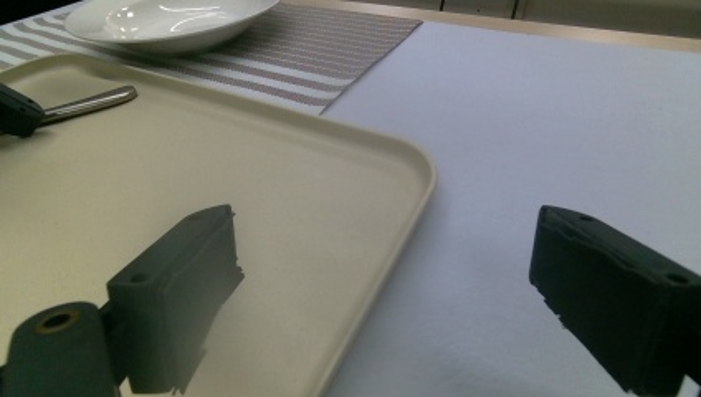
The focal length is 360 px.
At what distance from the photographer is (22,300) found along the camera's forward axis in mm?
155

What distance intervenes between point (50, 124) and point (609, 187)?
36.5cm

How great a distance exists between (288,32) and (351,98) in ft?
0.488

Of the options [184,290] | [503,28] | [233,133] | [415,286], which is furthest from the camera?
[503,28]

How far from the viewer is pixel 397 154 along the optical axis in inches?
8.11

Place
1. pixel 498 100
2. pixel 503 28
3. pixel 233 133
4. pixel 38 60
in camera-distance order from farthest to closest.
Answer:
1. pixel 503 28
2. pixel 38 60
3. pixel 498 100
4. pixel 233 133

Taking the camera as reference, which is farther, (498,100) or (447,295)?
(498,100)

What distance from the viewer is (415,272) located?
163 millimetres

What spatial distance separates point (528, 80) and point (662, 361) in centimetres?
25.6

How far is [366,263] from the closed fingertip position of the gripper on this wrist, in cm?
5.5

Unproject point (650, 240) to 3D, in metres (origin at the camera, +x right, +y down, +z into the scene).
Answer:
(0.142, 0.020, 0.168)

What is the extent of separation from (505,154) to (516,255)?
0.245ft

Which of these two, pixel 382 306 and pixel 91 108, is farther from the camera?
pixel 91 108

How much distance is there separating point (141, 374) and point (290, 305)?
9.0 cm

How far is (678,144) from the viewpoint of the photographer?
0.215 metres

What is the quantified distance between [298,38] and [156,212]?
233 millimetres

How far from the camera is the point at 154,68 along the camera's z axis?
1.046ft

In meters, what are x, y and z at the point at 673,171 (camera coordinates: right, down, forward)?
(0.182, -0.015, 0.200)

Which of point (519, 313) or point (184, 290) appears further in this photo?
point (519, 313)

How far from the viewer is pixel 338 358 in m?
0.124

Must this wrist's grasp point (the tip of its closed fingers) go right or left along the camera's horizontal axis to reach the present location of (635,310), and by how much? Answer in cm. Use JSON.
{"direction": "right", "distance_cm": 4.6}

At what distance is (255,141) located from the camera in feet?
0.745

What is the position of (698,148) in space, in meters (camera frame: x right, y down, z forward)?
(0.208, -0.030, 0.213)

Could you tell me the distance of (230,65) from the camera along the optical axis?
31.4 centimetres

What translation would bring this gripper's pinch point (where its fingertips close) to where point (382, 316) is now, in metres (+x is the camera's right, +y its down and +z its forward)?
(0.005, 0.043, 0.036)

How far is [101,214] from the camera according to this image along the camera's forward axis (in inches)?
7.44

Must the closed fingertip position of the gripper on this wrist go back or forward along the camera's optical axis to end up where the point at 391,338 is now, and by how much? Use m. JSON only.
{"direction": "forward", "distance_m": 0.030}
